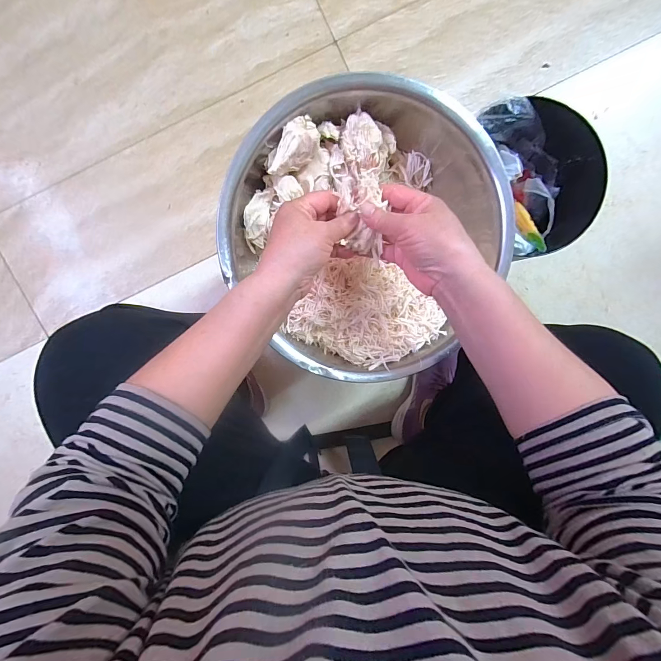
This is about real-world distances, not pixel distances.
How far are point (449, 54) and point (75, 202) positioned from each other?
0.81 m

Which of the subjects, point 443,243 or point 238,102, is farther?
point 238,102

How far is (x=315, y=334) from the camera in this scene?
44.0 cm

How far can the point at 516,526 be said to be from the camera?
0.24 m

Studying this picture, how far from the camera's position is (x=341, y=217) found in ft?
1.09

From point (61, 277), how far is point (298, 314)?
0.60 m

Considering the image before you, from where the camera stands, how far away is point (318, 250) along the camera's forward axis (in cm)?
29.8

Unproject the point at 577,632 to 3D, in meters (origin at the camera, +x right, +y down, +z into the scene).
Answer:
(0.123, 0.150, 0.170)

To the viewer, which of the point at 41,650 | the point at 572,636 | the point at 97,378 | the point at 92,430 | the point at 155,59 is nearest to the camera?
the point at 41,650

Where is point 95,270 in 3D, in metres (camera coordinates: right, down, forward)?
(-0.492, -0.125, 0.716)

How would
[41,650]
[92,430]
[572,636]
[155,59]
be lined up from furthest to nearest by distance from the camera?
[155,59]
[92,430]
[572,636]
[41,650]

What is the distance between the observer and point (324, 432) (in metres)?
0.74

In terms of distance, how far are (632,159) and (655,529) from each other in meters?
0.79

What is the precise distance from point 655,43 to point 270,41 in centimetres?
77.2

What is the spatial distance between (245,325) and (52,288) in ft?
2.17

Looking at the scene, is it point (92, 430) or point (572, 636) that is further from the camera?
point (92, 430)

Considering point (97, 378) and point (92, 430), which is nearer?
point (92, 430)

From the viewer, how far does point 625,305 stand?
29.21 inches

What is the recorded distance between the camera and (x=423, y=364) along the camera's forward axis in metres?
0.41

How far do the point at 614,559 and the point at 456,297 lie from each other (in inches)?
7.88

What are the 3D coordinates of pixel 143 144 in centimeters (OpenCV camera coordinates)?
(-37.9, -37.7, 69.3)

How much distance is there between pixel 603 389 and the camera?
270 mm

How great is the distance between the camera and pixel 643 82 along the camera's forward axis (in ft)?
2.25
